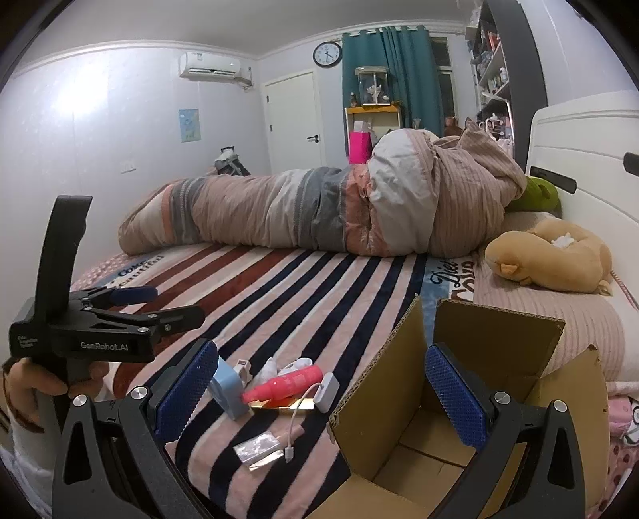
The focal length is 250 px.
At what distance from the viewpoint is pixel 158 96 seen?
5.425 feet

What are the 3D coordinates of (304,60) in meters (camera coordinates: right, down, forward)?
(-0.195, -2.870, 2.412)

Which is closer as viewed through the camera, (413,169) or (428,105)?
(413,169)

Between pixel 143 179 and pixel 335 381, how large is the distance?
8.338ft

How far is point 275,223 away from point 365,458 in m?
0.657

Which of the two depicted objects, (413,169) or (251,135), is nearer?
(413,169)

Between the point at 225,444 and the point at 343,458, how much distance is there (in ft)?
0.491

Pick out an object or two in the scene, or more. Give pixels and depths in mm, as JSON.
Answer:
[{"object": "open brown cardboard box", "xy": [399, 399], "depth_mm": 194}]

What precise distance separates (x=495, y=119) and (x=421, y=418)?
7.312ft

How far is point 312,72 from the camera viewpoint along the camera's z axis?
2477mm

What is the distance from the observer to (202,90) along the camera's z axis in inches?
82.34

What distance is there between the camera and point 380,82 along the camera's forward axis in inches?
81.26

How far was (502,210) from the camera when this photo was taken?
0.473 meters

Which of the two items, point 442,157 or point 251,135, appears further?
point 251,135

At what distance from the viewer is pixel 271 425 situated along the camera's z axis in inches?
10.79

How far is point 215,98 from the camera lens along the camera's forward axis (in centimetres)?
229.5

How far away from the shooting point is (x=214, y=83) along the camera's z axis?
2.191 metres

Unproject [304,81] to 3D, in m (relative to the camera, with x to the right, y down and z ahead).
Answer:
(-0.184, -2.574, 2.584)
